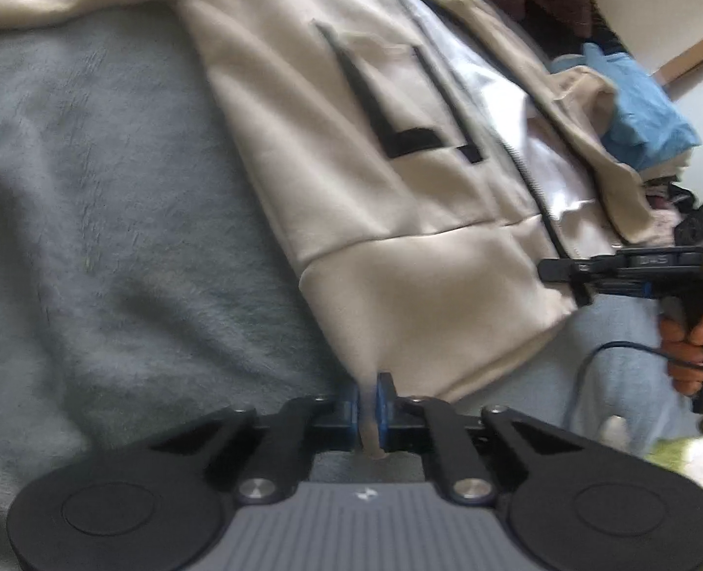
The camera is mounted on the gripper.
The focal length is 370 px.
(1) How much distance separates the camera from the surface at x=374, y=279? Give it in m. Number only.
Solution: 0.168
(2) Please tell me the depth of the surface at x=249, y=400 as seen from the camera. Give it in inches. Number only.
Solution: 5.9
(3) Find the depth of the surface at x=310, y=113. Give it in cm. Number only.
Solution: 17.5
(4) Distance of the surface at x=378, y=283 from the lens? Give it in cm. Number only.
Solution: 16.9
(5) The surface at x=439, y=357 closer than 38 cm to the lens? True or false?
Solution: True.
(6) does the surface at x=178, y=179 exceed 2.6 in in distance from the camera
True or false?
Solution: True.
